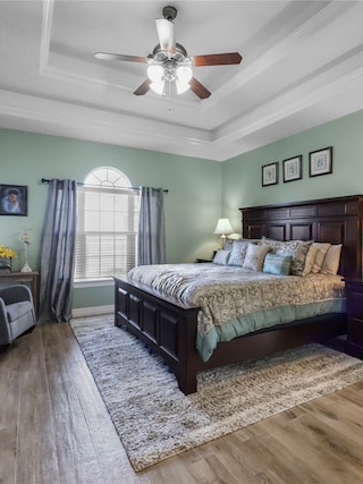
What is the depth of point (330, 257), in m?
3.65
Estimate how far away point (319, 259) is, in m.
3.68
